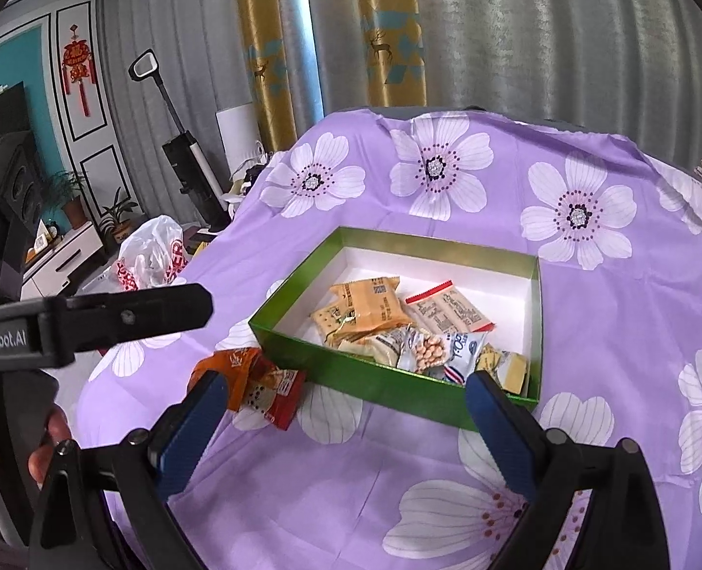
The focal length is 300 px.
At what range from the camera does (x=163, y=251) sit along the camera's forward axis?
0.732 metres

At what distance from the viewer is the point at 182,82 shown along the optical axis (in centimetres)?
111.9

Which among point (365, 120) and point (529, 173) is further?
point (365, 120)

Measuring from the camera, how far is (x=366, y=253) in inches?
16.47

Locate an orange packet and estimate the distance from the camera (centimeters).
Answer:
(232, 366), 26.5 centimeters

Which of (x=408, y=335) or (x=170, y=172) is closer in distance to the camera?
(x=408, y=335)

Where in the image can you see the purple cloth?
(617, 313)

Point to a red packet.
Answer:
(281,391)

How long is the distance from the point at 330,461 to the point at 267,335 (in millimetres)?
131

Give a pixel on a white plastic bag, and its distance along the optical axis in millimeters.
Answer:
(154, 259), 728 millimeters

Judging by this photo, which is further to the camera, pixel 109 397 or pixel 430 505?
pixel 109 397

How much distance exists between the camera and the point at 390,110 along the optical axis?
0.636m

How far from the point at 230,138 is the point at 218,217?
469mm

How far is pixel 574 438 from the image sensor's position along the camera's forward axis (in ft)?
0.628

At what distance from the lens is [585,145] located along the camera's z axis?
35.6 cm

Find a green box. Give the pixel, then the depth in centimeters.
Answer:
(388, 386), 23.6 centimeters

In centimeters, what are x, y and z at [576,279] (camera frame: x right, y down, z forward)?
(33.9, -1.0, 35.5)

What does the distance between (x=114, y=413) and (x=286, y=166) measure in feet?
2.058

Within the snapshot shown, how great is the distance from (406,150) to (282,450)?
0.536 metres

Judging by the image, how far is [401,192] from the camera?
0.601 metres

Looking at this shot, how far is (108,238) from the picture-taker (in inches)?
62.89

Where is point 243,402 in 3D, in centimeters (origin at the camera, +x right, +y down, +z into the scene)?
(-11.3, 12.3, 28.2)
